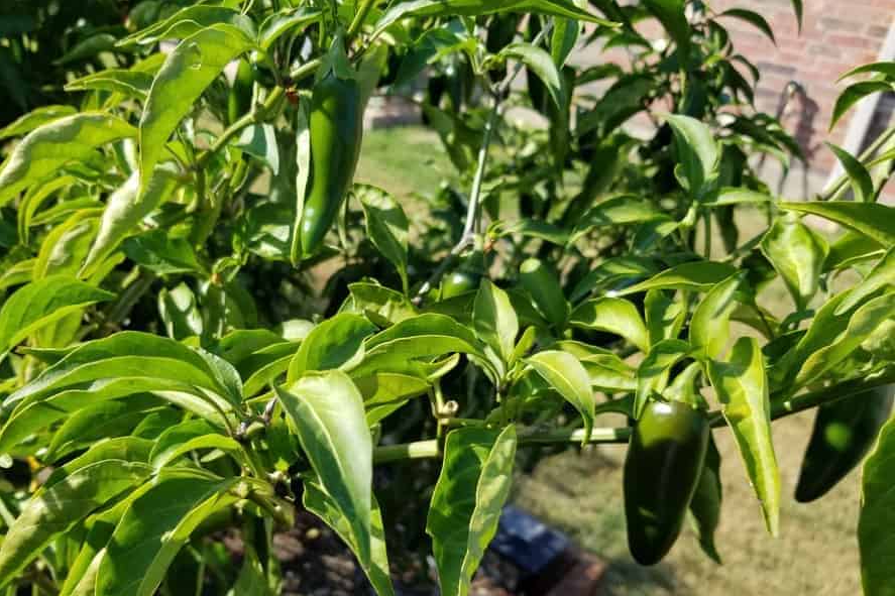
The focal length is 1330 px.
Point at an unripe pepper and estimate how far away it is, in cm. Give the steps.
Pixel: (331, 155)
Endpoints: (311, 254), (343, 81)
Apparent size = √((343 − 311)² + (254 − 81)²) = 176 px
Actual size ≈ 6.7 cm
Distance = focal length × actual size ÷ apparent size = 1330 × 6.7 ÷ 176 = 50.6 cm
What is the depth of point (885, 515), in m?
0.439
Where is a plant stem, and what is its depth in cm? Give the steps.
Pixel: (470, 208)
Endpoints: (420, 305), (500, 97)
Apparent size = √((500 − 420)² + (305 − 97)²) = 223 px
Actual size ≈ 11.2 cm
Distance = focal length × actual size ÷ apparent size = 1330 × 11.2 ÷ 223 = 66.8 cm
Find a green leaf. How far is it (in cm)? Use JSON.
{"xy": [143, 565], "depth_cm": 45.4}
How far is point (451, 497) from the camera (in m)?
0.476
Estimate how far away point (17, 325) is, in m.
0.564
